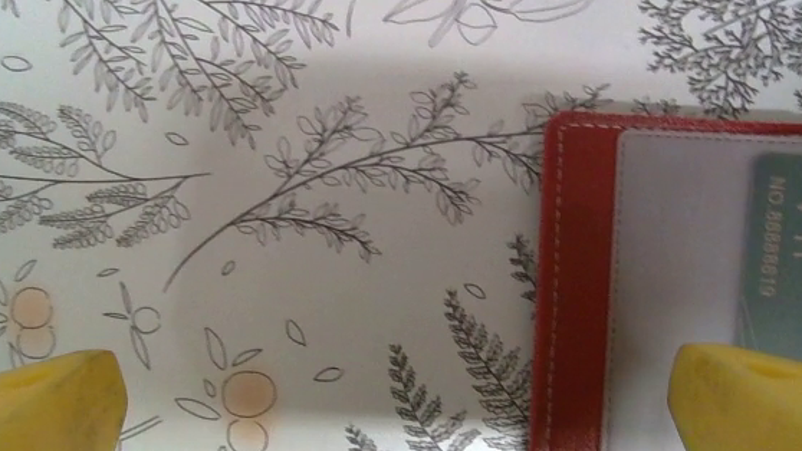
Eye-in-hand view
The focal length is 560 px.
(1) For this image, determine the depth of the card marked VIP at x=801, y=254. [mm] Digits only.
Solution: 118
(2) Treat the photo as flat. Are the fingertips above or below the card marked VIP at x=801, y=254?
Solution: below
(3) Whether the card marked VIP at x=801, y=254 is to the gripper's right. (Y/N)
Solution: Y
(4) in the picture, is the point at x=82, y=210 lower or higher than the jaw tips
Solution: higher
